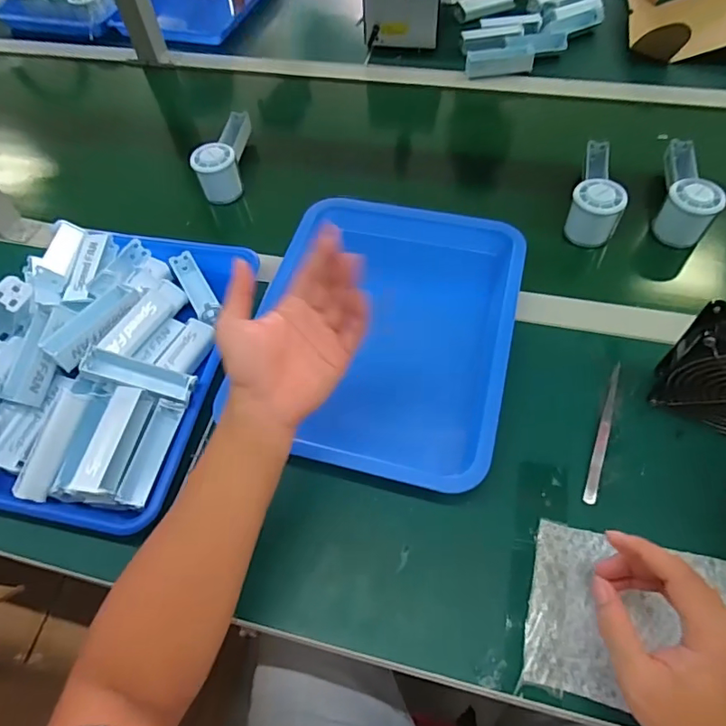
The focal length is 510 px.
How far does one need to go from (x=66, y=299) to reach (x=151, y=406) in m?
0.167

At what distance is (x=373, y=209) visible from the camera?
0.636m

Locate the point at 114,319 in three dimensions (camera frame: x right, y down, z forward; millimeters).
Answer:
(-250, -44, 514)

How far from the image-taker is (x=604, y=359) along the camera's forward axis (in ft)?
1.703

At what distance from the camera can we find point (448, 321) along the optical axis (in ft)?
1.823

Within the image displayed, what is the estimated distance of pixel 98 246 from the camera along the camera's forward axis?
585 millimetres

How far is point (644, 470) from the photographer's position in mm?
461

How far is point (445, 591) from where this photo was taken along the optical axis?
1.386 ft

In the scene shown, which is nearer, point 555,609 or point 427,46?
point 555,609

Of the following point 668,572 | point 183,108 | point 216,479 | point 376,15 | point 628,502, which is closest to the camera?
point 668,572

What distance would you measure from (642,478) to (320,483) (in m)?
0.290

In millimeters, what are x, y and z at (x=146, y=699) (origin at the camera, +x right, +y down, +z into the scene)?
(-138, 215, 327)

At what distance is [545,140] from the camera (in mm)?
1296

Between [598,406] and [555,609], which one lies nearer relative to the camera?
[555,609]

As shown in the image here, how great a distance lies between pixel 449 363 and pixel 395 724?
0.373 meters

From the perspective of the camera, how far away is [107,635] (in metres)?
0.336

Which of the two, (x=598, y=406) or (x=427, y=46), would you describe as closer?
(x=598, y=406)

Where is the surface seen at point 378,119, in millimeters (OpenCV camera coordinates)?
(31, -481, 1009)

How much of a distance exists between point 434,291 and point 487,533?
0.267 m

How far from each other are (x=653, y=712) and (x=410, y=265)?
0.447 m

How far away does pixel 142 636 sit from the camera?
0.337 m

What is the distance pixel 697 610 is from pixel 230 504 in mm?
307

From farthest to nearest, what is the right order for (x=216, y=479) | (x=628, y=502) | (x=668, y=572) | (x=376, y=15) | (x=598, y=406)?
(x=376, y=15), (x=598, y=406), (x=628, y=502), (x=216, y=479), (x=668, y=572)
